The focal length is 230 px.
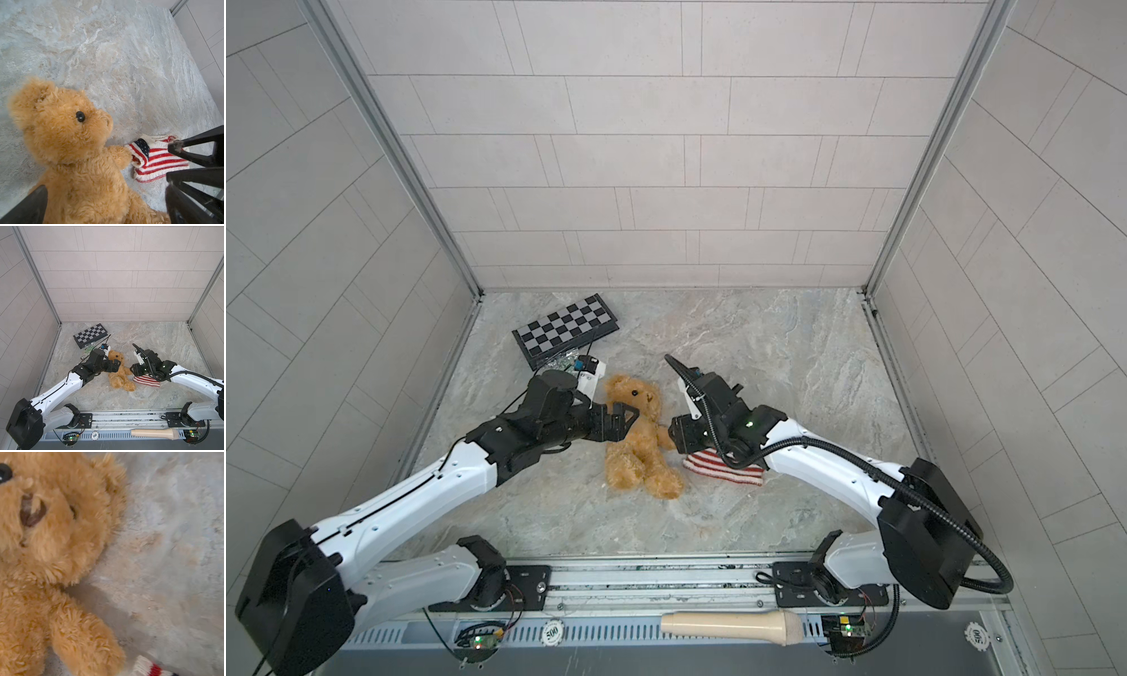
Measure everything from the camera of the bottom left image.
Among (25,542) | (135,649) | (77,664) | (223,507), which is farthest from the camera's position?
(223,507)

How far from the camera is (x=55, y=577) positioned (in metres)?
0.16

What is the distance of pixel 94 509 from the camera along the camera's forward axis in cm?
17.2

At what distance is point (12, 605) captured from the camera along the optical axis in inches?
5.62

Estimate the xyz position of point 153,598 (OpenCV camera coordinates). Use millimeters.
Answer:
(32, 29, 202)

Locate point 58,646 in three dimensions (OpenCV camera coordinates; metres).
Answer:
(-0.040, 0.057, 0.164)

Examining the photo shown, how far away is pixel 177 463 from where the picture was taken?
0.23m

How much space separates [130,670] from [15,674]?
0.307ft

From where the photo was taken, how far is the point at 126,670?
7.46 inches

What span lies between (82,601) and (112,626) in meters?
0.03

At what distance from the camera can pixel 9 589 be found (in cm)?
14.5

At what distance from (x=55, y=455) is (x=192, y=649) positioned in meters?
0.16

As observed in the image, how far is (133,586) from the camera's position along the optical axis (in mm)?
208

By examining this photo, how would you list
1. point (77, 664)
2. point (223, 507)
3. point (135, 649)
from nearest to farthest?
point (77, 664) < point (135, 649) < point (223, 507)

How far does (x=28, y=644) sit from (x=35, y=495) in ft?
0.29

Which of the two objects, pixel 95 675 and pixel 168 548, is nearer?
pixel 95 675

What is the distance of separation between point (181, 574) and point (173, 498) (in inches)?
2.46

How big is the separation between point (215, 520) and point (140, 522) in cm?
5.7

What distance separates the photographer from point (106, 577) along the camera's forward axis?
0.21m

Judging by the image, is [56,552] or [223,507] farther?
[223,507]

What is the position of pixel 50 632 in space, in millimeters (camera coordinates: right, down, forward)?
(-46, 48, 164)

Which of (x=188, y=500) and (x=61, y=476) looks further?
(x=188, y=500)

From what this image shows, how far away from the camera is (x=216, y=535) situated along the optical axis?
0.685 feet
